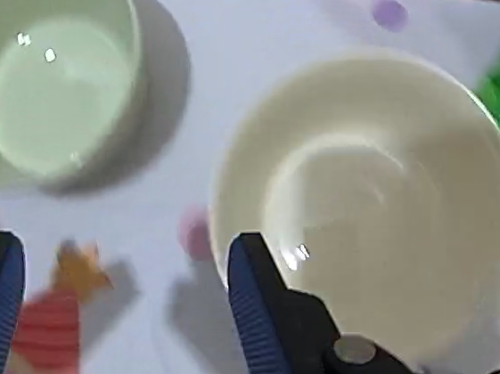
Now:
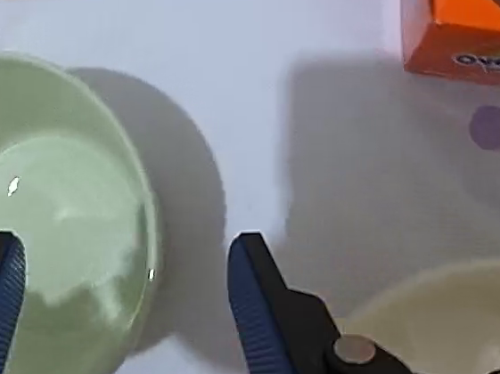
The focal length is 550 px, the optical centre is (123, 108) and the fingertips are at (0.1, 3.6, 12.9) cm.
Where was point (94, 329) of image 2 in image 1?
[87, 164]
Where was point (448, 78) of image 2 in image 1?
out of view
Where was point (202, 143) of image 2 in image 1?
[176, 28]
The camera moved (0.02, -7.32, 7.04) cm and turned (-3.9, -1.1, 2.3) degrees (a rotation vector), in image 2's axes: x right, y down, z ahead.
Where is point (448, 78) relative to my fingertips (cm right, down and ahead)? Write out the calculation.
Match in image 1: out of view, so can't triangulate
Estimated depth ≈ 17.1 cm
Right of the camera ≈ 11.6 cm
Down from the camera ≈ -1.0 cm
From the fingertips = (right, down, depth) − fingertips = (11.6, -1.0, 17.1) − (0.1, 3.6, 12.9) = (11.5, -4.6, 4.2) cm
Would the fingertips close on that exact spot? no
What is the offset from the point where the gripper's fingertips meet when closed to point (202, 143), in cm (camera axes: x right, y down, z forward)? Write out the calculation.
Match in image 1: (176, 28)
Lens distortion: small
Without the rotation = (176, 28) rotated by (3.9, 1.1, -2.3) degrees = (183, -13)
Shift in y = -13 − 143 = -156 px
Pixels from centre = -13 − 108 = -121 px
Depth = (focal length × move down − pixels from centre × move ahead) ÷ shift = (550 × (-7.32) − (-121) × 7.04) ÷ (-156) = (-4026 − (-851.84)) ÷ (-156) = -3174.16 ÷ (-156) = 20.3 cm
Right of the camera = (x − centre x) × depth ÷ focal length = (202 − 123) × 20.3 ÷ 550 = 2.9 cm
Down from the camera = (y − centre y) × depth ÷ focal length = (143 − 108) × 20.3 ÷ 550 = 1.3 cm
From the fingertips = (right, down, depth) − fingertips = (2.9, 1.3, 20.3) − (0.1, 3.6, 12.9) = (2.8, -2.3, 7.4) cm
Would the fingertips close on that exact spot? no
